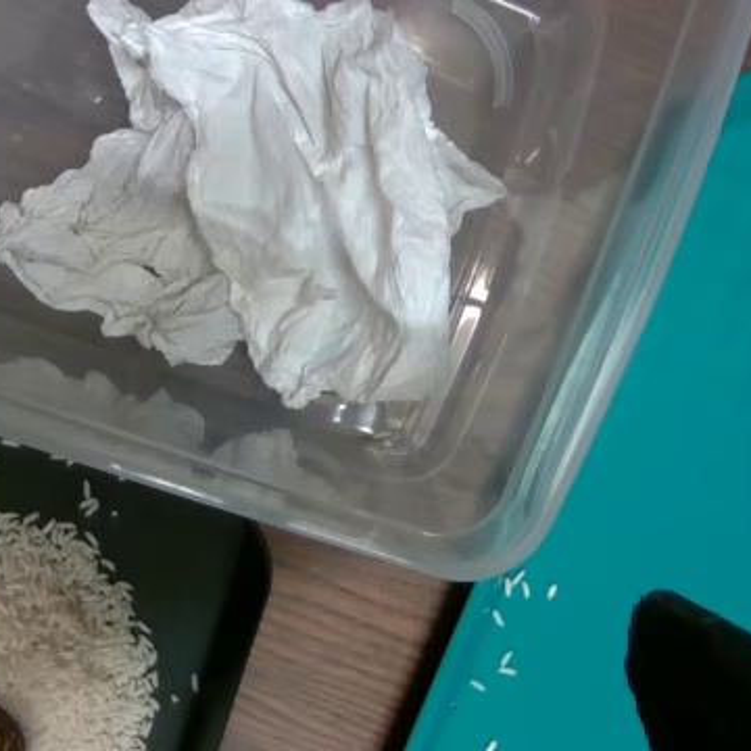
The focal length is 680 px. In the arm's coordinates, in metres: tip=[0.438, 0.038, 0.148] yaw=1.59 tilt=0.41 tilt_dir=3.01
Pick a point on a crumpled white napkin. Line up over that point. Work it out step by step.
Crumpled white napkin: pixel (263, 209)
Spot straight below the gripper: (279, 452)
Gap right in the picture ≈ -0.005 m
Gap up in the picture ≈ 0.080 m
Picture right, in the arm's axes = (cos(yaw), sin(yaw)) = (cos(1.59), sin(1.59)) = (-0.019, 1.000)
Picture up, in the arm's axes = (-sin(yaw), cos(yaw)) = (-1.000, -0.019)
Move = gap right × picture right + gap up × picture up = -0.005 × (-0.019, 1.000) + 0.080 × (-1.000, -0.019) = (-0.080, -0.007) m
Goal = tip + move = (0.438, 0.038) + (-0.080, -0.007) = (0.358, 0.031) m
Distance to move = √((-0.080)² + (-0.007)²) = 0.080 m
Already lined up (within 0.02 m)? 0.080 ≥ 0.02, so no
